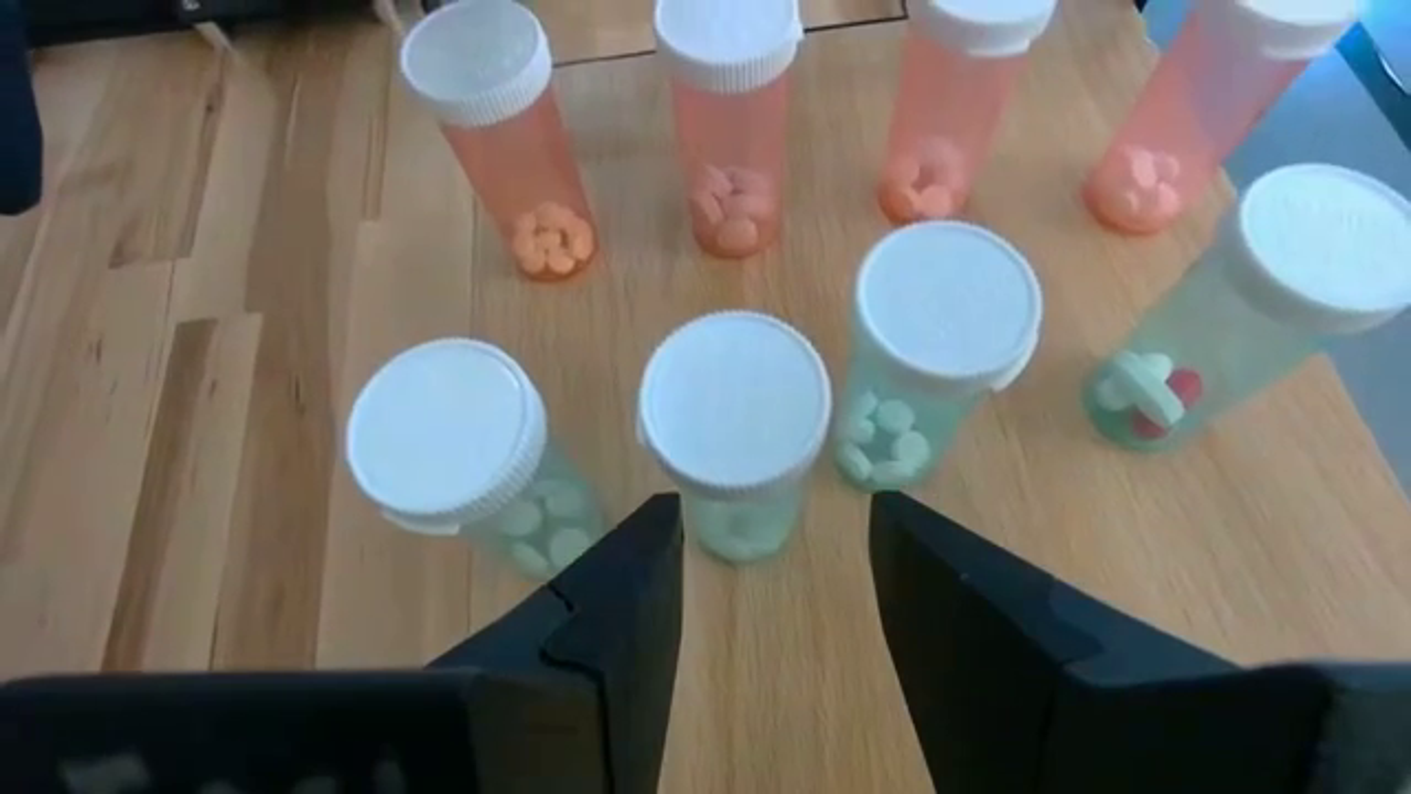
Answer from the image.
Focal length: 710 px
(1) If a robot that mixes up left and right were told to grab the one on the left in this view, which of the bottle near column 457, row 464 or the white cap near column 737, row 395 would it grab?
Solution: The white cap.
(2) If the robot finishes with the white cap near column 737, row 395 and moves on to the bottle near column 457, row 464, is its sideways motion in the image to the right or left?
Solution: Left.
